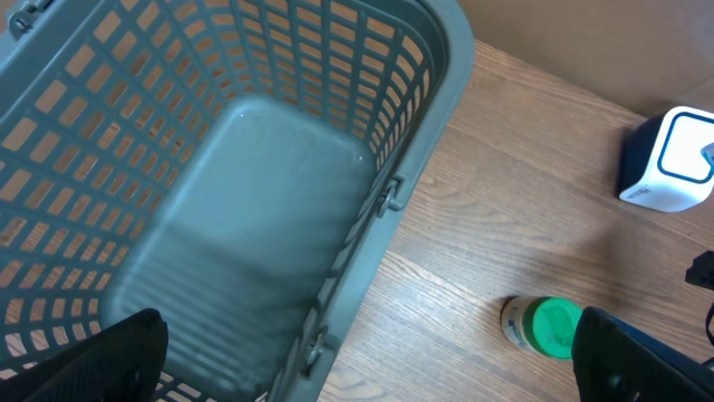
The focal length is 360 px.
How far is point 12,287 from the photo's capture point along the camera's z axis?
309 millimetres

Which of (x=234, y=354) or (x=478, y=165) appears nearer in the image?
(x=234, y=354)

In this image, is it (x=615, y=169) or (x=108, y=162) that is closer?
(x=108, y=162)

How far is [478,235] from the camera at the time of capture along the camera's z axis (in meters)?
0.508

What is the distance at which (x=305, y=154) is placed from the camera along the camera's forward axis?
19.80 inches

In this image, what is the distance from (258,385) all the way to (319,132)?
0.333 m

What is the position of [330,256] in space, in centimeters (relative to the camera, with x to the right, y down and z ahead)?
(-3.7, 7.0, 47.0)

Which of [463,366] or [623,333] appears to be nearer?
[623,333]

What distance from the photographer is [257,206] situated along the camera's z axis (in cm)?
48.2

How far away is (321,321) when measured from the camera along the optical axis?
0.687 ft

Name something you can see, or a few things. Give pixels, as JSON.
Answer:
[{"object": "grey basket", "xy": [430, 77]}]

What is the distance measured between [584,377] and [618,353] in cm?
1.8

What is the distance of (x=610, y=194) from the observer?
0.533m

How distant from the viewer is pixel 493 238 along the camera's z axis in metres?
0.508

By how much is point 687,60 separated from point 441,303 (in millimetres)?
442

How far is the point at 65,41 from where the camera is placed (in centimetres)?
25.4

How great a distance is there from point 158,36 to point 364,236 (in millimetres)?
283

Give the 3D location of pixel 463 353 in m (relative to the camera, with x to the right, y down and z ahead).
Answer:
(0.135, 0.196, 0.468)
